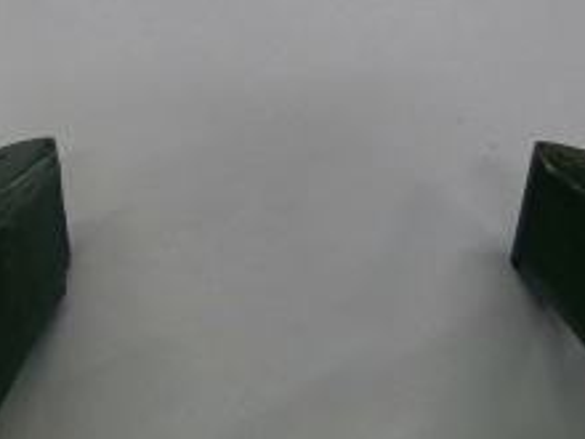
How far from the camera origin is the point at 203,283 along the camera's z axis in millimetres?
105

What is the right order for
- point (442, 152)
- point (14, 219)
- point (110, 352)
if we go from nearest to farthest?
point (14, 219)
point (110, 352)
point (442, 152)

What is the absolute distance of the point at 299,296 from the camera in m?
0.10

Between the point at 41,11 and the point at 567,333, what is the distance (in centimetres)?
13.5

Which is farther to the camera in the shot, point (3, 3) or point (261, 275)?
point (3, 3)

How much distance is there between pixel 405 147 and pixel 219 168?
4.0 cm

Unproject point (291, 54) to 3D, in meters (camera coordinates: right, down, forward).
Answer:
(-0.001, -0.039, 0.135)

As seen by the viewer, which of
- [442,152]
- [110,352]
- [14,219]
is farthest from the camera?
[442,152]

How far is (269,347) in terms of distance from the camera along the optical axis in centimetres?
10.0

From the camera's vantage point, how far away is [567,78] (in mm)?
138

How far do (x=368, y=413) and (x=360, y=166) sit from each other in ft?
0.16

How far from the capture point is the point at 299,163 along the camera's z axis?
11.9cm

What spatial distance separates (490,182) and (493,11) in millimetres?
54

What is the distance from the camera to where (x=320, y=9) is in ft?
0.47

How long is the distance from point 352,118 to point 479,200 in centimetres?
3.2

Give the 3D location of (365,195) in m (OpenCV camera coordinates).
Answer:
(0.014, -0.005, 0.117)

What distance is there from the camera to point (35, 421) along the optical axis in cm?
9.1

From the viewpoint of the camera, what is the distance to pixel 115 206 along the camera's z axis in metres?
0.11

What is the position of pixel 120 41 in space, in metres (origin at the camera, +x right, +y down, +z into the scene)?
(-0.041, -0.042, 0.133)

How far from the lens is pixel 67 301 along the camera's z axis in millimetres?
100

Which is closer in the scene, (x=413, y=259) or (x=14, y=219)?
(x=14, y=219)

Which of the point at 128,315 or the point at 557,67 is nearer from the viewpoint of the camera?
the point at 128,315

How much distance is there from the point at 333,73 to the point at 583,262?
72 mm
